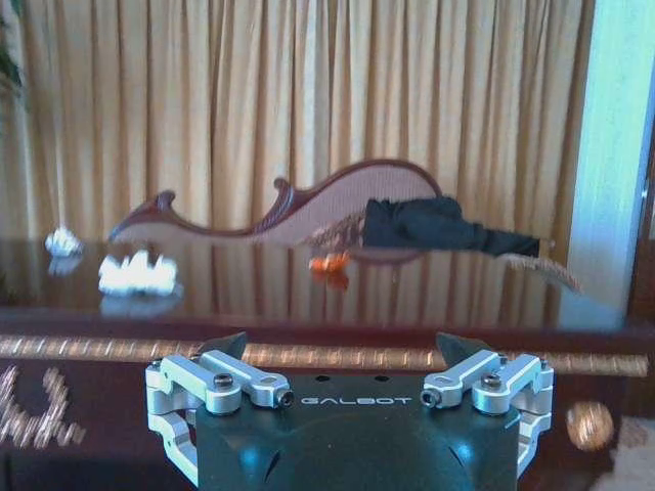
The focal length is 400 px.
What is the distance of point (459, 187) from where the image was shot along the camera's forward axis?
2432 millimetres

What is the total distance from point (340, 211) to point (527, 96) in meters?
1.457

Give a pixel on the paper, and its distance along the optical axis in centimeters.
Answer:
(137, 271), 43.0 centimeters

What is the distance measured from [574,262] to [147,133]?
2.487m

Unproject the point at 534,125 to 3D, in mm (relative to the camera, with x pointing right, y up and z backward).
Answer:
(1289, 751, -2428)

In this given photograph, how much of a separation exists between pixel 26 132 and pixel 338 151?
72.78 inches

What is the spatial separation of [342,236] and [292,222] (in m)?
0.338

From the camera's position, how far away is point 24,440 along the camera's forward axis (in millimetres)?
389

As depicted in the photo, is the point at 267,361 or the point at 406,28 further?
the point at 406,28

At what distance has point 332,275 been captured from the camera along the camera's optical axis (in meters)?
0.542

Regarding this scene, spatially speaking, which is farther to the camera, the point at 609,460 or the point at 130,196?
the point at 130,196

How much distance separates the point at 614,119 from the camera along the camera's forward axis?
70.23 inches

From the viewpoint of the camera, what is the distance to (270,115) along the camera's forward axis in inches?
93.46

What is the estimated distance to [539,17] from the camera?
7.616 ft

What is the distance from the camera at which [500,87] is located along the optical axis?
238.3cm

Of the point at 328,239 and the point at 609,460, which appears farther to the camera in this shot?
the point at 328,239

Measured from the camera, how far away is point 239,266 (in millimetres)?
584

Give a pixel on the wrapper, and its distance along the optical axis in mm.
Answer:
(330, 263), 566 mm

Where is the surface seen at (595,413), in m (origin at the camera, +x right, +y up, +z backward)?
(0.257, -0.158, -0.375)
